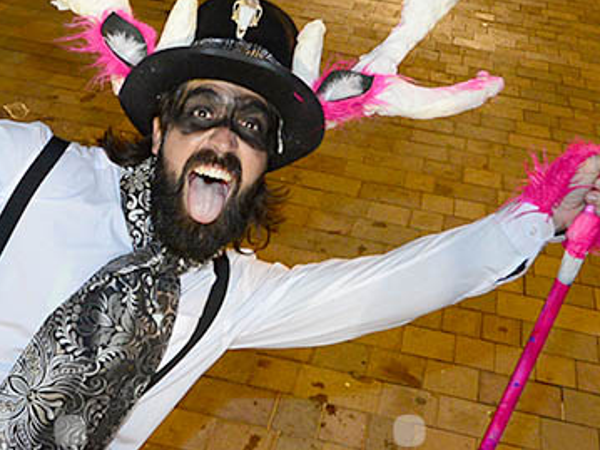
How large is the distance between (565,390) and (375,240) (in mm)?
1283

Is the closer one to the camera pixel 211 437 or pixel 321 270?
pixel 321 270

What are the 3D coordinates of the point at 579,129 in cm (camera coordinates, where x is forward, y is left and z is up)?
(730, -183, 63)

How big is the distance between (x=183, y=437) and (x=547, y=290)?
2.20 metres

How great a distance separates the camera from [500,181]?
6385mm

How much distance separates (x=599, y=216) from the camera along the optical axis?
2324mm

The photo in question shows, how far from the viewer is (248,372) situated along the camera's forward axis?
14.6 feet

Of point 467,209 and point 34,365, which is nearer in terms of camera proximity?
point 34,365

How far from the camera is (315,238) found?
547 cm

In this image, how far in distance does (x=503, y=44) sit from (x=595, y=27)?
1181 millimetres

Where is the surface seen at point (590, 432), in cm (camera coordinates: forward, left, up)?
(451, -117, -84)

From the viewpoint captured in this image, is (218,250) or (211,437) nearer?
(218,250)

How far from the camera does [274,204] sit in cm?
251

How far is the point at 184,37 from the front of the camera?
93.5 inches

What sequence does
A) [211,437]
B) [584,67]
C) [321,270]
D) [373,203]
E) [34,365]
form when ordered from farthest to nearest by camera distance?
[584,67] > [373,203] > [211,437] > [321,270] > [34,365]

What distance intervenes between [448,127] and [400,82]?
452cm

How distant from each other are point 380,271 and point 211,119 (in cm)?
55

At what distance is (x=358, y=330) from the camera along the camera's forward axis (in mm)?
2594

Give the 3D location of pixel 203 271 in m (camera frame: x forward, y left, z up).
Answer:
(2.39, 0.22, -0.10)

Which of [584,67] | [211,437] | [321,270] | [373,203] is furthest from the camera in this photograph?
[584,67]

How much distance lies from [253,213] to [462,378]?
2513 mm

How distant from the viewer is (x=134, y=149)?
240cm

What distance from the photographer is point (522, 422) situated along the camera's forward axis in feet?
14.7
